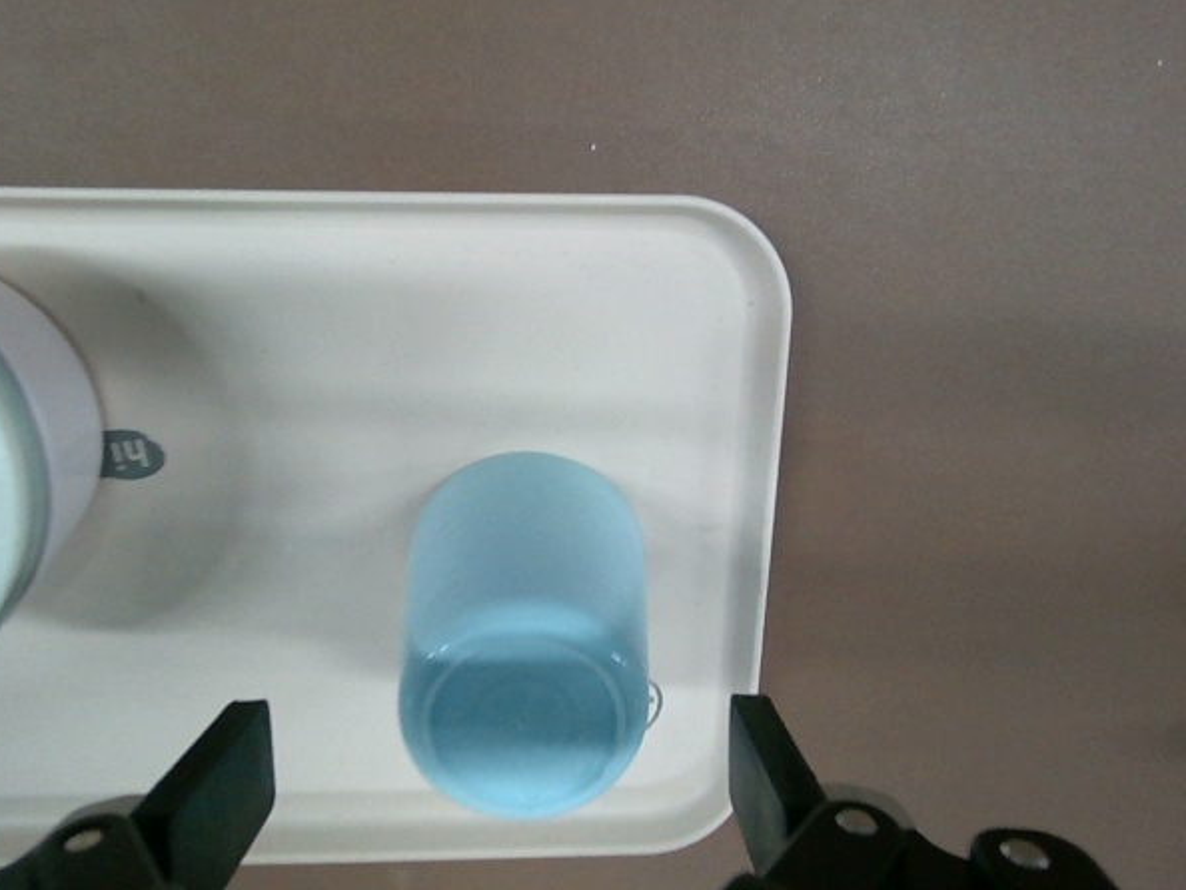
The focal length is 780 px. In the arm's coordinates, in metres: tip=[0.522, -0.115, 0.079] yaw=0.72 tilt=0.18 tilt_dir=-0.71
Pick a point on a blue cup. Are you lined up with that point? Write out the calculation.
Blue cup: pixel (524, 633)
Spot straight below the gripper: (504, 712)
Offset right in the image ~ 0.005 m
Offset up in the image ~ 0.017 m
Image right, in the arm's axes = (cos(yaw), sin(yaw)) = (cos(0.72), sin(0.72)) = (0.752, 0.659)
Image up, in the arm's axes = (-sin(yaw), cos(yaw)) = (-0.659, 0.752)
Move = offset right * image right + offset up * image up = 0.005 * (0.752, 0.659) + 0.017 * (-0.659, 0.752) = (-0.007, 0.016) m
Target = tip + move = (0.522, -0.115) + (-0.007, 0.016) = (0.515, -0.099) m
Length of the move = sqrt((-0.007)**2 + 0.016**2) = 0.017 m
Lined up (within 0.02 m)? 0.017 < 0.02, so yes
